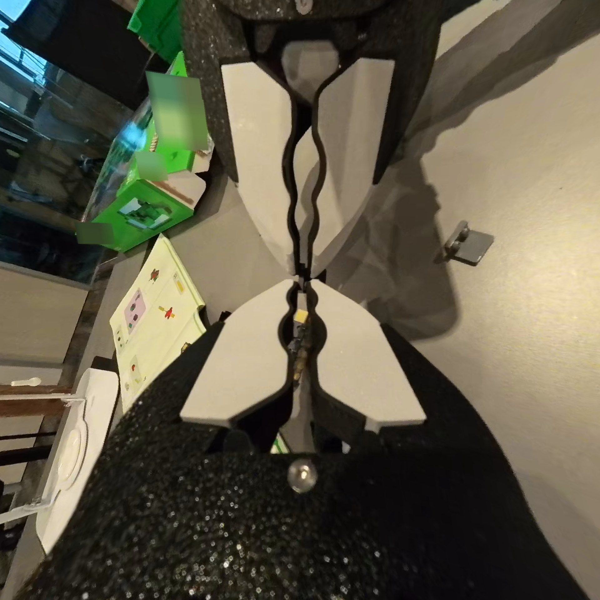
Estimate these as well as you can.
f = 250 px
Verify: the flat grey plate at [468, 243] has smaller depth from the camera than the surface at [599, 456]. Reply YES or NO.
NO
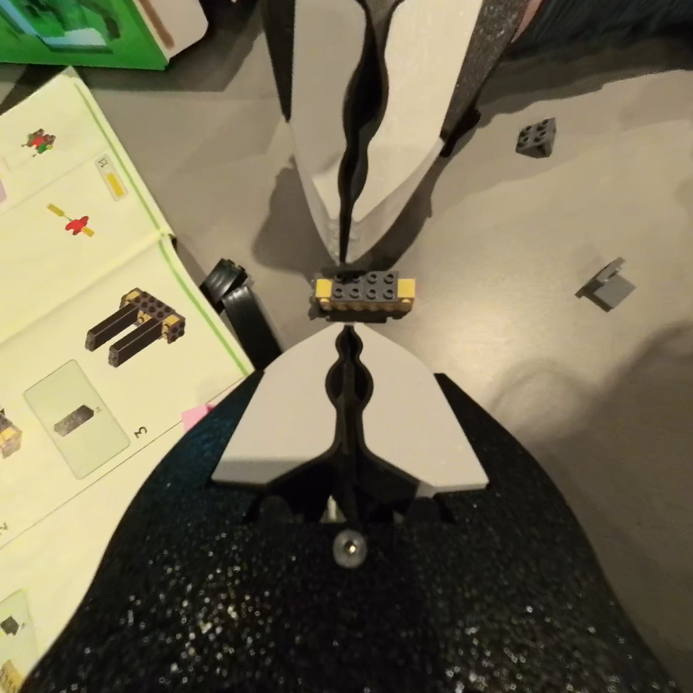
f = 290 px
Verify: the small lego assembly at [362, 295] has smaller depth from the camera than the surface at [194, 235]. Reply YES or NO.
YES
